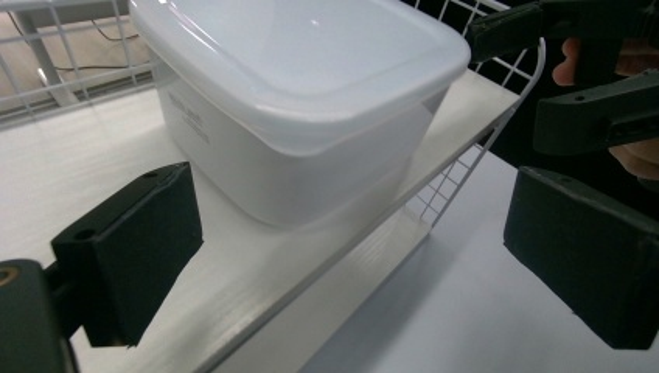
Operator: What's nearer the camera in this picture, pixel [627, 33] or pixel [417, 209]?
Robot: pixel [627, 33]
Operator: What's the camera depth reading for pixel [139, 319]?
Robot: 6.6 cm
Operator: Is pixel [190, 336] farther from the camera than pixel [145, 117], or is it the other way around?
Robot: pixel [145, 117]
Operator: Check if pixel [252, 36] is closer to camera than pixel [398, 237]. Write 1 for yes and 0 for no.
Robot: 1
